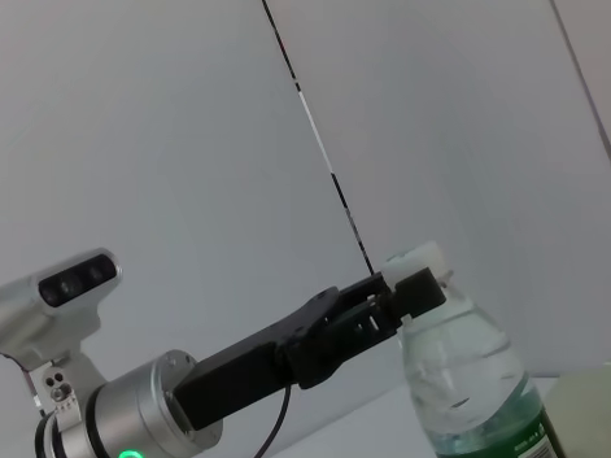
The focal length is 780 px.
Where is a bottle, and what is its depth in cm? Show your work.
Pixel: (478, 404)
Edges: (423, 429), (530, 378)
Span in pixels = √((530 − 423)² + (429 − 378)²) = 119 px
Actual span ≈ 5.8 cm
Distance from the camera = focal length × actual span / span in pixels = 780 × 5.8 / 119 = 38.0 cm
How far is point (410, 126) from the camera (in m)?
0.85
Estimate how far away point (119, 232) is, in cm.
87.2
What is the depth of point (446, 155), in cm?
81.4
